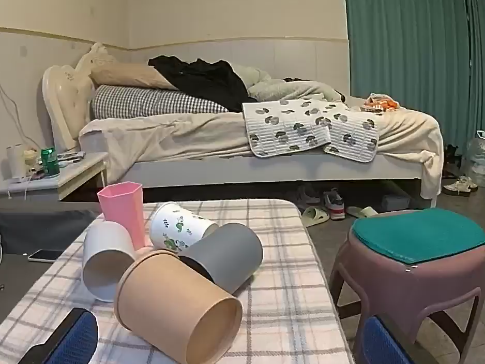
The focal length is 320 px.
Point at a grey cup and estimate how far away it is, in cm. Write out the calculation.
Position in the image: (227, 258)
Endpoints: (205, 235), (252, 275)
Span in the image = sqrt((252 - 205)**2 + (275 - 235)**2) = 62 px
Physical span ~ 7.0 cm
Depth = focal length * physical span / span in the image = 320 * 7.0 / 62 = 36.1 cm
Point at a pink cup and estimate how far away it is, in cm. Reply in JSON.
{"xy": [123, 206], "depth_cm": 43.2}
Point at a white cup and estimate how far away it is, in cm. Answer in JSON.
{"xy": [106, 258], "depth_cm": 35.0}
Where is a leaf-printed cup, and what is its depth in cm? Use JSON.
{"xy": [180, 226], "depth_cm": 42.0}
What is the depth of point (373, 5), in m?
2.372
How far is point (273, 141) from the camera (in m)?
1.469
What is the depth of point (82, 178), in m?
1.249
